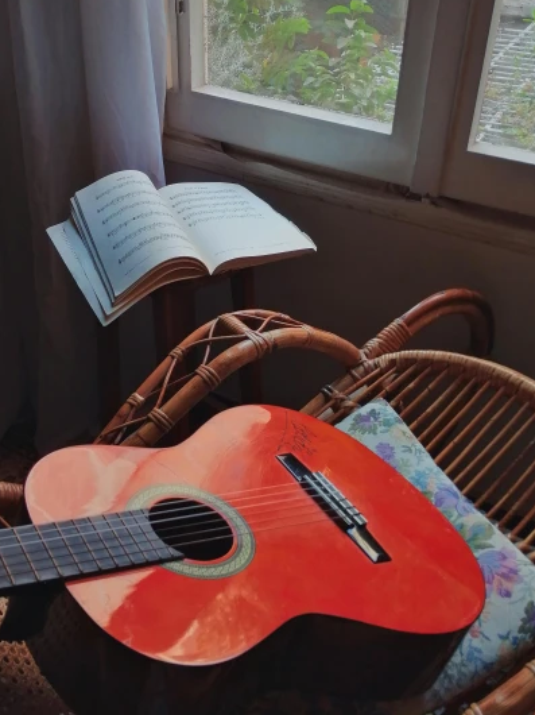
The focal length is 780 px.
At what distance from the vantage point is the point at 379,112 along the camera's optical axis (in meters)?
1.23

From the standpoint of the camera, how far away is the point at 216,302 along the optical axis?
5.08 ft

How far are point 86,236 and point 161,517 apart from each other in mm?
531

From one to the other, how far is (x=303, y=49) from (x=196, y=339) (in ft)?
1.84

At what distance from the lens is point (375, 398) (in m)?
1.04

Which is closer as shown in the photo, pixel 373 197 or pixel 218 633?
pixel 218 633

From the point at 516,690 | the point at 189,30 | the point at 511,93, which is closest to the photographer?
the point at 516,690

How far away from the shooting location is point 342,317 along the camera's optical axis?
140 centimetres

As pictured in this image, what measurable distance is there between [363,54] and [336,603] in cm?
86

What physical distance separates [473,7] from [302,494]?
2.28 ft

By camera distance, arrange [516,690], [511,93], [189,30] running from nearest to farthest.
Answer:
1. [516,690]
2. [511,93]
3. [189,30]

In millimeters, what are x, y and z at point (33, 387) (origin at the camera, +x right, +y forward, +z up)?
(-493, 1628, -64)

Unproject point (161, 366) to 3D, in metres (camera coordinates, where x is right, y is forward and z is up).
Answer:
(-0.13, 0.98, -0.01)

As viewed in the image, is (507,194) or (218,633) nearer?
(218,633)

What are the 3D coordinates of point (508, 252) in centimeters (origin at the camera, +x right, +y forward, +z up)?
(36, 118, 15)

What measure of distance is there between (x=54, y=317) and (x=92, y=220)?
1.05 feet

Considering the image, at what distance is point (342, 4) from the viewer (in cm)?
120

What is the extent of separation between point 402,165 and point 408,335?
289 mm

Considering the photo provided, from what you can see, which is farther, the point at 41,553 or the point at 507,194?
the point at 507,194

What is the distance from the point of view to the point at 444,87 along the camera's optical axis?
1.11 metres

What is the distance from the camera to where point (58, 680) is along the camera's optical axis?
663 millimetres

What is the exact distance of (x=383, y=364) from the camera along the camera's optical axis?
1.06 metres

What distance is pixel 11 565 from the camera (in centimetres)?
62
